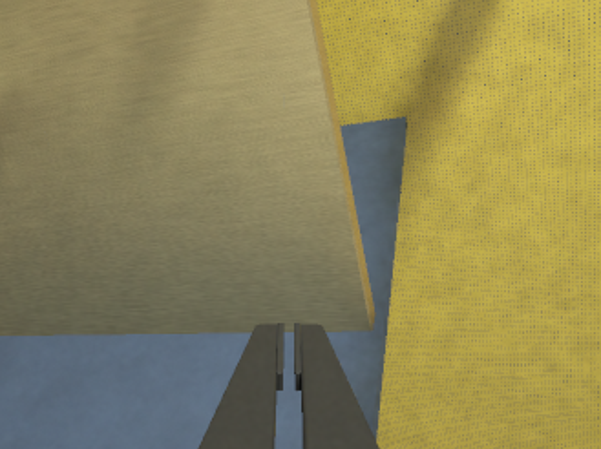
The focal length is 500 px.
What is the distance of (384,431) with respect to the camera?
1.66 meters

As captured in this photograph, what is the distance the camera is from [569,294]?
1289 mm

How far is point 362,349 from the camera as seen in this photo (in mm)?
509

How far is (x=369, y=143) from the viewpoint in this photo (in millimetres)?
1045

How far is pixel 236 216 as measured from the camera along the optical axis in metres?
0.50

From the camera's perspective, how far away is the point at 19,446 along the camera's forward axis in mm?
490

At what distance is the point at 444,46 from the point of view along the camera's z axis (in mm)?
1064

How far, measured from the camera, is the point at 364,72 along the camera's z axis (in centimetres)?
112.7

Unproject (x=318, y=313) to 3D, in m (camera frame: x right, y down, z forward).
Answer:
(0.019, 0.090, 0.533)

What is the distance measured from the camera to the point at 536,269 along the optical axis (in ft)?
4.18
